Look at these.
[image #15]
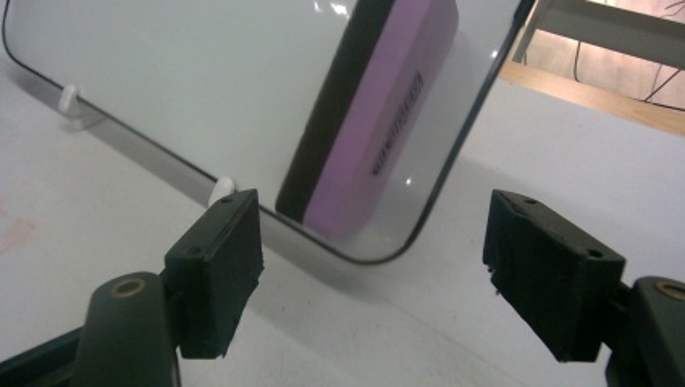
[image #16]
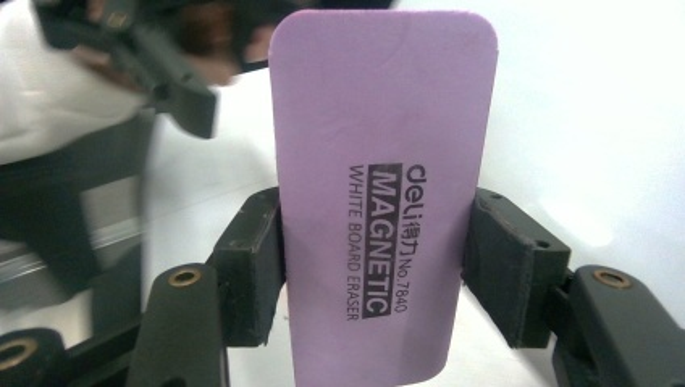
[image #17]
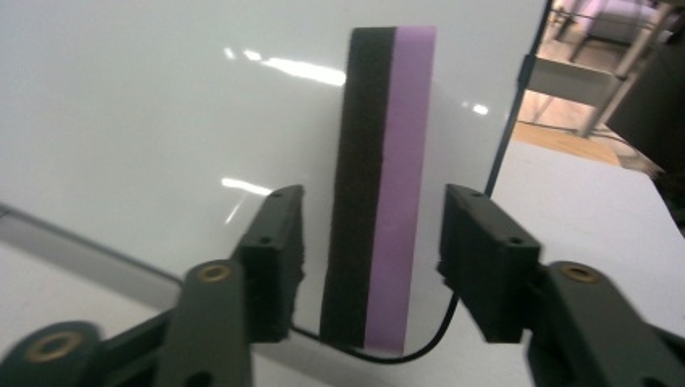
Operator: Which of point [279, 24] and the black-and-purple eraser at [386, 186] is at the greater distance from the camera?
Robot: That would be point [279, 24].
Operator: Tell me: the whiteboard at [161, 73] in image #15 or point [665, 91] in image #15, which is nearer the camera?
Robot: The whiteboard at [161, 73] in image #15 is the nearer one.
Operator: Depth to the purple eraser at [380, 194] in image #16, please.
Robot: 8.1 centimeters.
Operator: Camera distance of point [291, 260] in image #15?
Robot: Looks like 21.7 centimeters.
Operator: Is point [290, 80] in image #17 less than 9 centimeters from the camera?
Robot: No
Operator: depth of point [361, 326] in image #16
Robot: 9.4 centimeters.
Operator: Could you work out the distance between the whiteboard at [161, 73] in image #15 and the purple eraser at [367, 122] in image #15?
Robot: Estimated: 17.4 centimeters.
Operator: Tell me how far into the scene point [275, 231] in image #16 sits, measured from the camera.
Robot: About 8.3 centimeters.
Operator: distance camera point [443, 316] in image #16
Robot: The camera is 9.5 centimeters from point [443, 316] in image #16.
